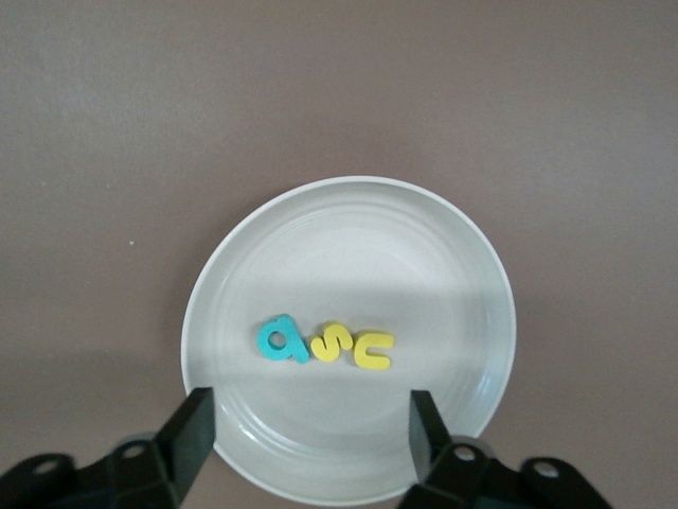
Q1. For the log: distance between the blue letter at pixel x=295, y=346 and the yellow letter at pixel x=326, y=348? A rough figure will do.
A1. 20 millimeters

